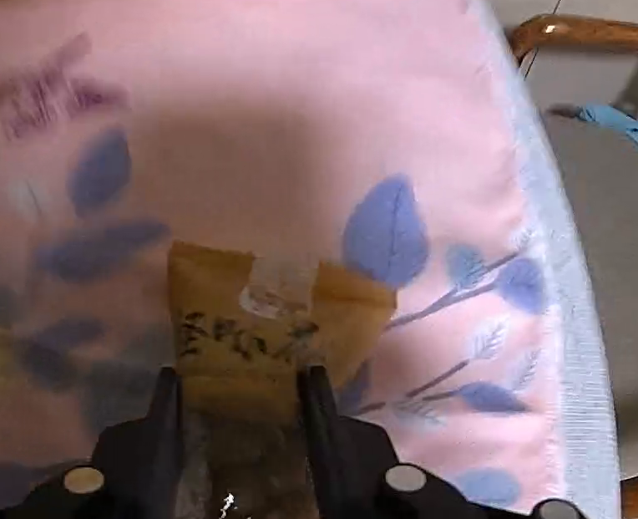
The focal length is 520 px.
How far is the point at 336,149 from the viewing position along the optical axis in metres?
0.21

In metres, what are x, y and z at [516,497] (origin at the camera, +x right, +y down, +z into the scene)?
(0.066, 0.076, 0.145)

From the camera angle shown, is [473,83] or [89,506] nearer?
[89,506]

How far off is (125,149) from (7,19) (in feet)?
0.48

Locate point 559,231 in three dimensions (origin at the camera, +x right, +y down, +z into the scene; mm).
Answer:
(103, -12, 202)

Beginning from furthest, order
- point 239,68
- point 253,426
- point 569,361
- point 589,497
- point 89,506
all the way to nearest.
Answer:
point 239,68
point 569,361
point 589,497
point 253,426
point 89,506

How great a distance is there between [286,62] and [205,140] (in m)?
0.06

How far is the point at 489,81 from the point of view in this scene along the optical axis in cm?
24.1

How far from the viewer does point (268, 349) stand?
12.9 centimetres

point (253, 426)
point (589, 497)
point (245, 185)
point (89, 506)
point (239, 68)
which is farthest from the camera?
point (239, 68)

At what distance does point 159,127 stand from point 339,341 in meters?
0.12

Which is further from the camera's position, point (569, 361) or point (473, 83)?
point (473, 83)

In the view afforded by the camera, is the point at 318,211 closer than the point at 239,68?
Yes

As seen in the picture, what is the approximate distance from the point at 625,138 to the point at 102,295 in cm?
70.9

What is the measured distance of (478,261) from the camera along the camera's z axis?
187 millimetres

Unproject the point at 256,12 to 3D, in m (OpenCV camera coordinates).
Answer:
(-0.030, -0.132, 0.252)

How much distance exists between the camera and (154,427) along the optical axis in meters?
0.09

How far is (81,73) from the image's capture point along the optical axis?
0.22m

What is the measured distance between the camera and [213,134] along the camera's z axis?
0.676 feet

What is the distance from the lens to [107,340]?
0.516 ft

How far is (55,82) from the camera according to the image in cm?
21.4

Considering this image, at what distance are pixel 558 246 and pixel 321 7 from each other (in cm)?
17.4
